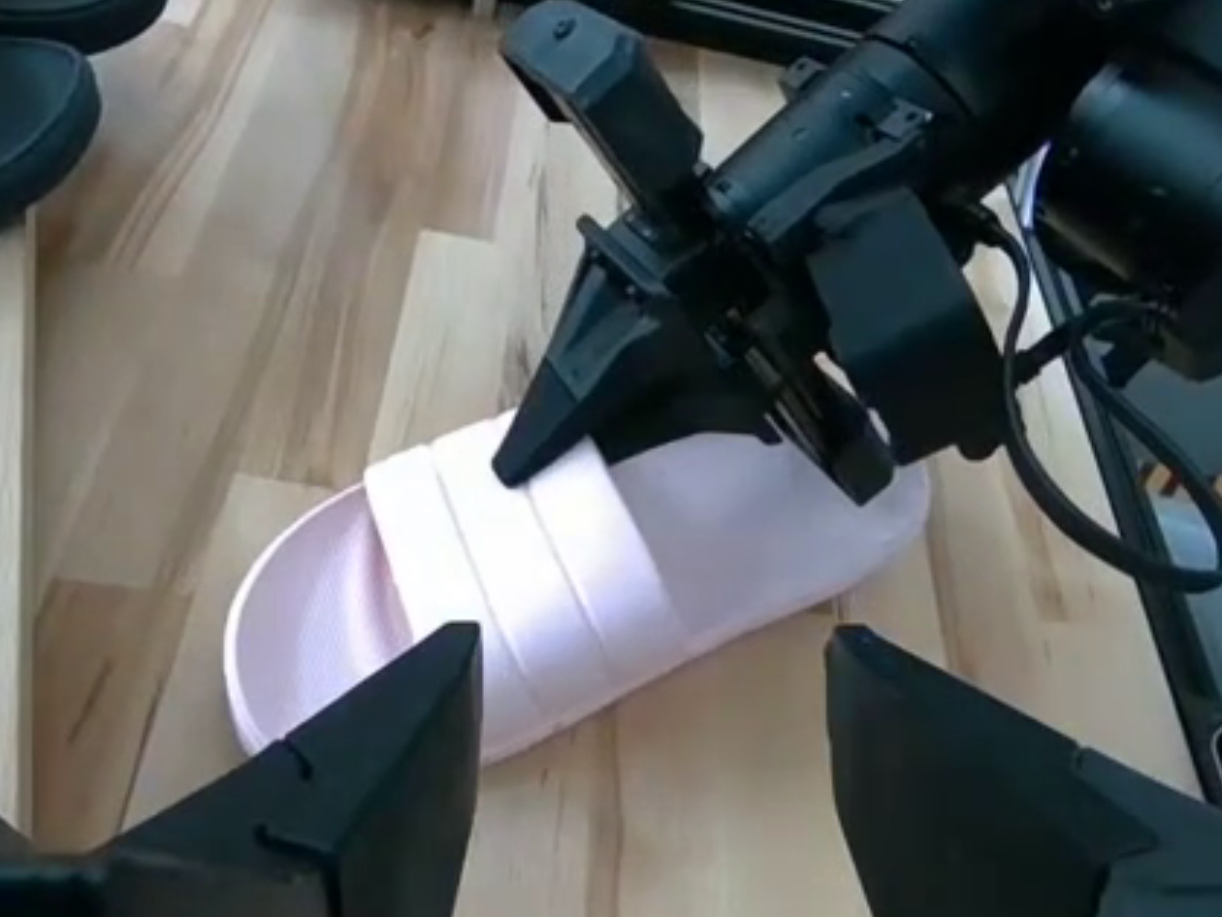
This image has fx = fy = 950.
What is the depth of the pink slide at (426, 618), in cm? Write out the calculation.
Real span ≈ 18.5 cm
Edges: (234, 714), (774, 446)
Span in pixels = √((774 − 234)² + (714 − 446)²) = 603 px
Distance = focal length × real span / span in pixels = 950 × 18.5 / 603 = 29.1 cm
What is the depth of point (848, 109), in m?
0.239
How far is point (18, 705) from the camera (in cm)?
23.7
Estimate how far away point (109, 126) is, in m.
0.417
